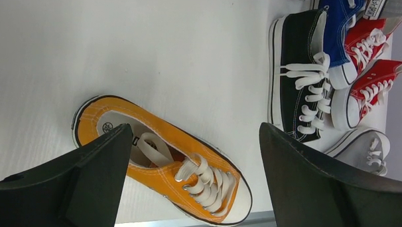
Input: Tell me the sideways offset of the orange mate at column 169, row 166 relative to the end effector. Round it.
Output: I'd say 2 cm to the left.
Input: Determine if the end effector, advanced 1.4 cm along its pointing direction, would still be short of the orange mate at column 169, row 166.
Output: yes
